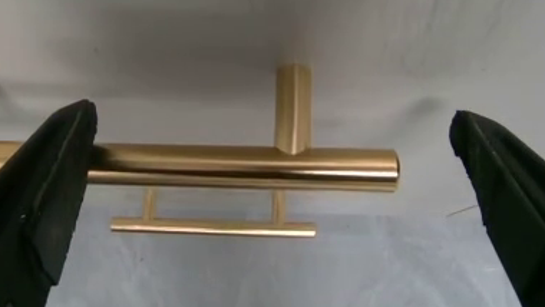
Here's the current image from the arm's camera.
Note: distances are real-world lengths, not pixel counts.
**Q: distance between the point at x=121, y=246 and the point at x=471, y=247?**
0.416 m

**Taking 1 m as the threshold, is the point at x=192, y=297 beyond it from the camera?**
no

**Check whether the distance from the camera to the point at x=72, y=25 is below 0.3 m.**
yes

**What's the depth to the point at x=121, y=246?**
0.573 m

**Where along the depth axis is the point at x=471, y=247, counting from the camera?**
0.562 m

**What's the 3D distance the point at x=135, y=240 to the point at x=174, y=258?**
0.052 m

